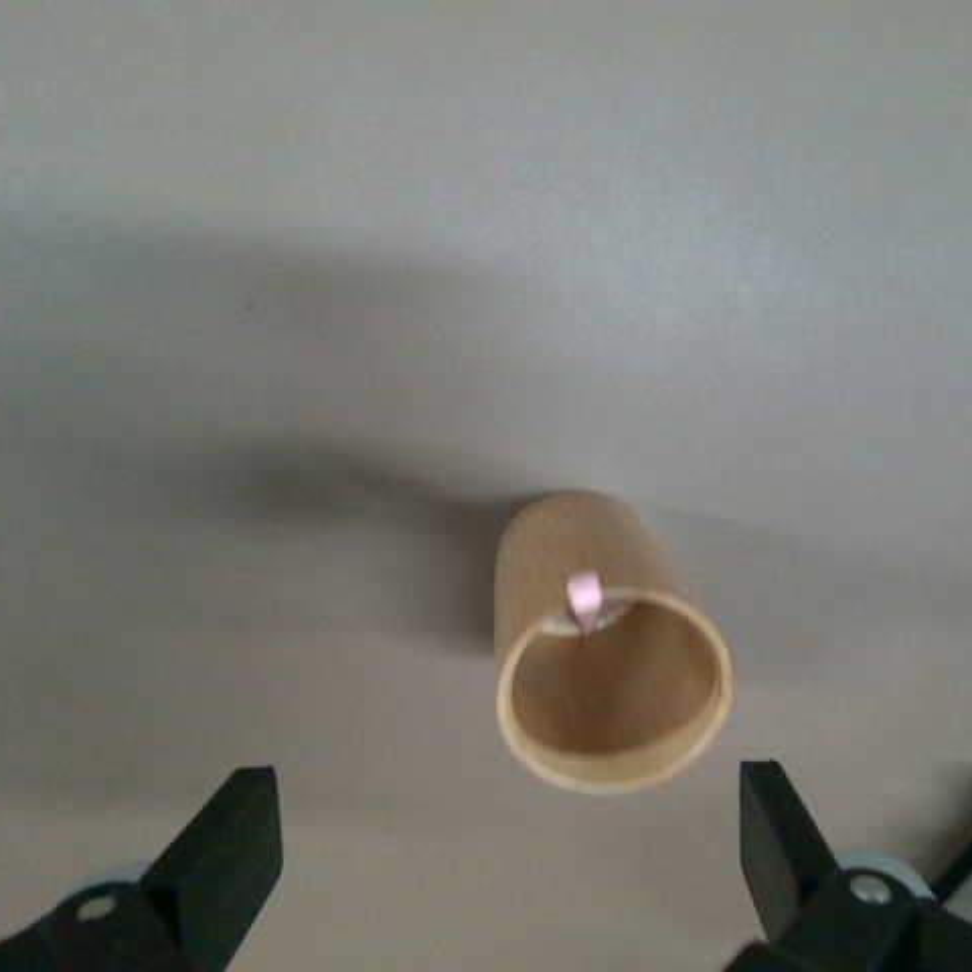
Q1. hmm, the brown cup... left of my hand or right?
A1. right

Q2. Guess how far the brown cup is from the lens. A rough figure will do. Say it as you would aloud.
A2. three hundred thirty-four millimetres

